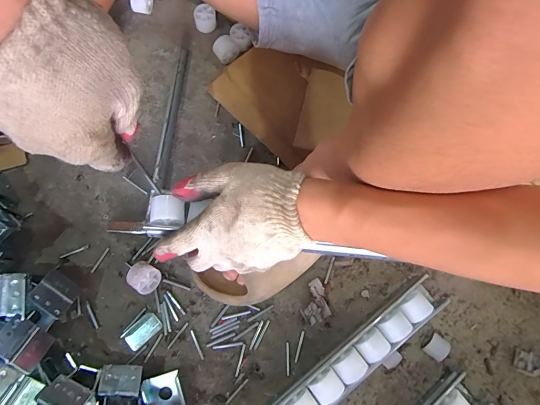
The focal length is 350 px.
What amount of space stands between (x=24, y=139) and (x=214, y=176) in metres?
0.16

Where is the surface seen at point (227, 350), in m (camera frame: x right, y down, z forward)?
(-0.053, 0.185, 0.431)

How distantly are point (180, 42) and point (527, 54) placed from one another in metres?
0.55

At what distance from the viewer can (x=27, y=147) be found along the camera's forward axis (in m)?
0.19

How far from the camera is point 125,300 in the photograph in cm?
43.7

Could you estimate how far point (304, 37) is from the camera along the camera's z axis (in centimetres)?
44.3

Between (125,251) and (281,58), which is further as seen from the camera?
(281,58)

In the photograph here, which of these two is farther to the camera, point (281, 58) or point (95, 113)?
point (281, 58)

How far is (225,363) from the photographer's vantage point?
0.43m

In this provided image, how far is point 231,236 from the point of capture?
1.022 ft

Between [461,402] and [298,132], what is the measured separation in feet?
1.24

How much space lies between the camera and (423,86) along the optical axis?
0.15m

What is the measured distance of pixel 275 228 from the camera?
1.002 feet

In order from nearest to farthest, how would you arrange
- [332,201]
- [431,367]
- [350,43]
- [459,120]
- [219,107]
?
[459,120] → [332,201] → [350,43] → [431,367] → [219,107]

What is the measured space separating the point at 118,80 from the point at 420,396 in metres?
0.48

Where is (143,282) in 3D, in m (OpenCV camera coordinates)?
(-0.155, 0.098, 0.416)

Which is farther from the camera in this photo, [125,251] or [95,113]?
[125,251]

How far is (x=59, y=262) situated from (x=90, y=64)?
1.216 feet

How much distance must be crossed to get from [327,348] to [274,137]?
0.974 feet

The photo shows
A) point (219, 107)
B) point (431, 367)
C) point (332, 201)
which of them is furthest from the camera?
point (219, 107)

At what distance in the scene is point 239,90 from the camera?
0.53m

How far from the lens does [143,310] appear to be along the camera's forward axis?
0.43 metres

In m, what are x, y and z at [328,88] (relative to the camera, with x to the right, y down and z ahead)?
(0.084, -0.167, 0.513)
